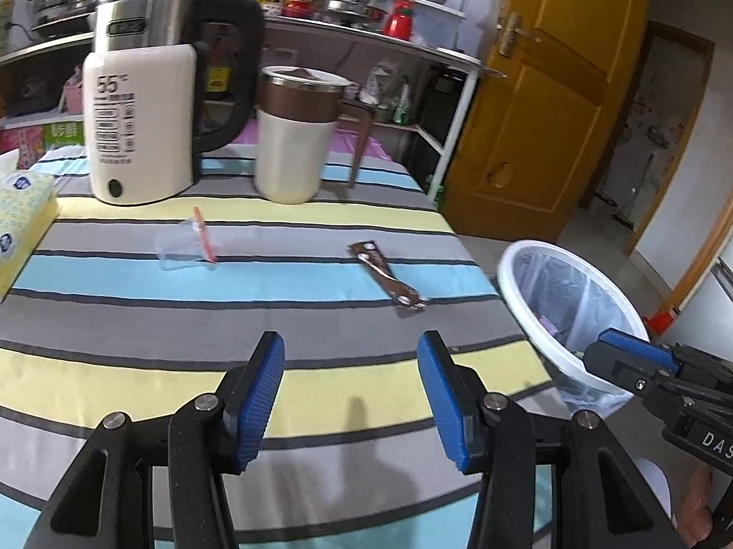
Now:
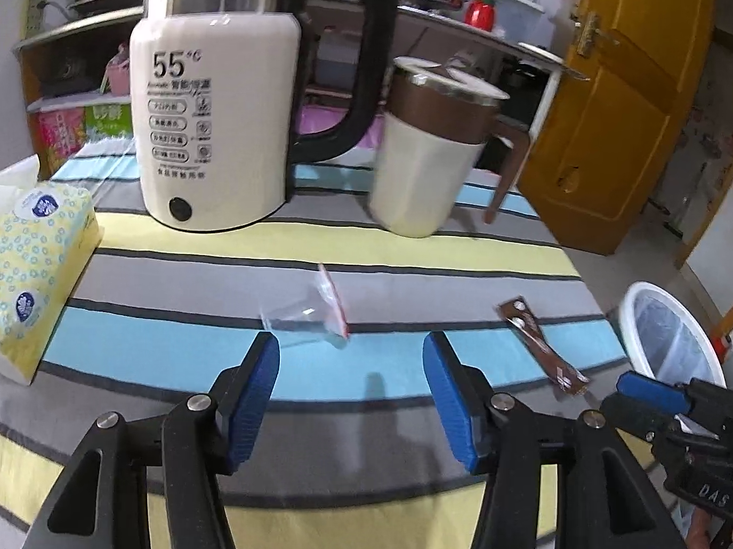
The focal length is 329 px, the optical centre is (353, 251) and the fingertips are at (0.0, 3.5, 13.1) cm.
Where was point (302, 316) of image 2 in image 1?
[187, 251]
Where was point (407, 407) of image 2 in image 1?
[252, 307]
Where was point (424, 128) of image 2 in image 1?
[283, 116]
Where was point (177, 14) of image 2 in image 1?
[113, 49]
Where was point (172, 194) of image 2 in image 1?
[110, 176]
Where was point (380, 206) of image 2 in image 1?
[262, 182]
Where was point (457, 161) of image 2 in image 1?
[310, 137]
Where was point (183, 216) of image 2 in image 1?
[117, 194]
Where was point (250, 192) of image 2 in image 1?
[164, 174]
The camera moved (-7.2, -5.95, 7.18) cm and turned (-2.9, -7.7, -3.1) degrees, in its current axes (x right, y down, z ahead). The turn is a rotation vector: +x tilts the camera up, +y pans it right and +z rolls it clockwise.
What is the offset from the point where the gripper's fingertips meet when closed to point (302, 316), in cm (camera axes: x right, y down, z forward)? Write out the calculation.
Same point in image 1: (187, 251)
Lens distortion: significant, but it mostly cancels in the depth
Corrected for the turn = (187, 251) rotated by (2.9, 7.7, 3.1) degrees = (240, 227)
Parallax in y = 227 − 316 = -89 px
Pixels from centre = 227 − 251 = -24 px
Depth = (focal length × move down − pixels from centre × move ahead) ÷ parallax = (329 × (-5.95) − (-24) × 7.18) ÷ (-89) = (-1957.55 − (-172.32)) ÷ (-89) = -1785.23 ÷ (-89) = 20.1 cm
Right of the camera = (x − centre x) × depth ÷ focal length = (302 − 353) × 20.1 ÷ 329 = -3.1 cm
Down from the camera = (y − centre y) × depth ÷ focal length = (316 − 251) × 20.1 ÷ 329 = 4.0 cm
Offset = (right, down, depth) − fingertips = (-3.1, 4.0, 20.1) − (0.0, 3.5, 13.1) = (-3.1, 0.5, 7.0) cm
Between the fingers? no
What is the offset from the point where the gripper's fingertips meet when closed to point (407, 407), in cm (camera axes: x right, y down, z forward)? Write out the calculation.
Same point in image 1: (252, 307)
Lens distortion: too large to triangulate
Depth by eye ≈ 16.4 cm
Right of the camera ≈ 2.9 cm
Down from the camera ≈ 8.5 cm
Offset = (right, down, depth) − fingertips = (2.9, 8.5, 16.4) − (0.0, 3.5, 13.1) = (2.9, 5.0, 3.3) cm
Between the fingers? no
